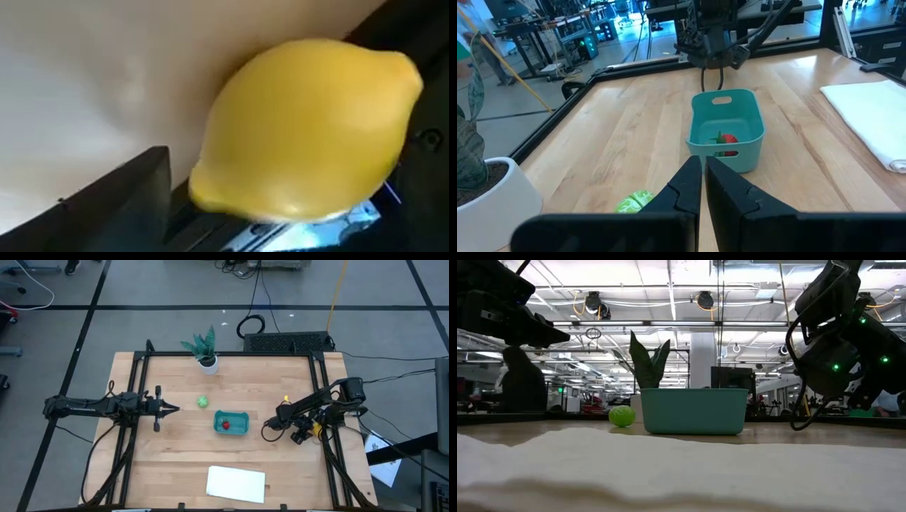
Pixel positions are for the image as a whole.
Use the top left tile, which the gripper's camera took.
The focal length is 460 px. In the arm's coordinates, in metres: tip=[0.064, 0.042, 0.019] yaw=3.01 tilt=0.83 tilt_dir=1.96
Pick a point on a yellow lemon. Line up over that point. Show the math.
Yellow lemon: at (307, 129)
Spot straight below the gripper: (283, 162)
Error right in the picture ≈ 0.008 m
Error up in the picture ≈ 0.007 m
Picture right, in the arm's axes = (cos(yaw), sin(yaw)) = (cos(3.01), sin(3.01)) = (-0.991, 0.131)
Picture up, in the arm's axes = (-sin(yaw), cos(yaw)) = (-0.131, -0.991)
Move = error right × picture right + error up × picture up = 0.008 × (-0.991, 0.131) + 0.007 × (-0.131, -0.991) = (-0.009, -0.006) m
Goal = tip + move = (0.064, 0.042) + (-0.009, -0.006) = (0.055, 0.036) m
Length of the move = √((-0.009)² + (-0.006)²) = 0.011 m
Already lined up (within 0.02 m)? 0.011 < 0.02, so yes
